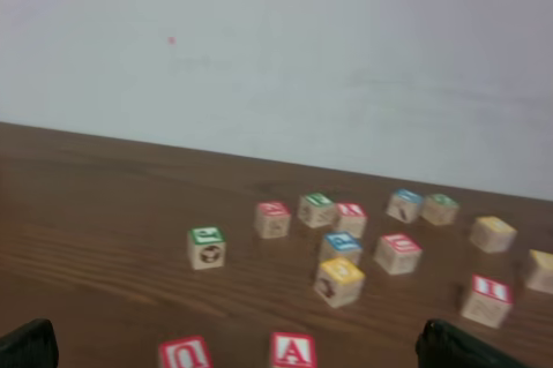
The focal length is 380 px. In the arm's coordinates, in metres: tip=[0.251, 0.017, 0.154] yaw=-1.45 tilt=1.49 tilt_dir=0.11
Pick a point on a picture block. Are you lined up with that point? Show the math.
Picture block: pixel (207, 246)
Going straight down, the gripper lands: below the image
Offset right in the image ≈ -0.012 m
Offset up in the image ≈ 0.227 m
Image right, in the arm's axes = (cos(yaw), sin(yaw)) = (cos(-1.45), sin(-1.45)) = (0.121, -0.993)
Image up, in the arm's axes = (-sin(yaw), cos(yaw)) = (0.993, 0.121)
Move = offset right * image right + offset up * image up = -0.012 * (0.121, -0.993) + 0.227 * (0.993, 0.121) = (0.224, 0.039) m
Target = tip + move = (0.251, 0.017) + (0.224, 0.039) = (0.475, 0.056) m
Length of the move = sqrt(0.224^2 + 0.039^2) = 0.227 m
Lined up (within 0.02 m)? 0.227 >= 0.02, so no
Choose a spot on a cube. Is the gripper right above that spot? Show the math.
Cube: pixel (487, 305)
Going straight down, the gripper lands: below the image
Offset right in the image ≈ 0.242 m
Offset up in the image ≈ 0.176 m
Image right, in the arm's axes = (cos(yaw), sin(yaw)) = (cos(-1.45), sin(-1.45)) = (0.121, -0.993)
Image up, in the arm's axes = (-sin(yaw), cos(yaw)) = (0.993, 0.121)
Move = offset right * image right + offset up * image up = 0.242 * (0.121, -0.993) + 0.176 * (0.993, 0.121) = (0.204, -0.219) m
Target = tip + move = (0.251, 0.017) + (0.204, -0.219) = (0.455, -0.202) m
Length of the move = sqrt(0.204^2 + (-0.219)^2) = 0.299 m
Lined up (within 0.02 m)? 0.299 >= 0.02, so no
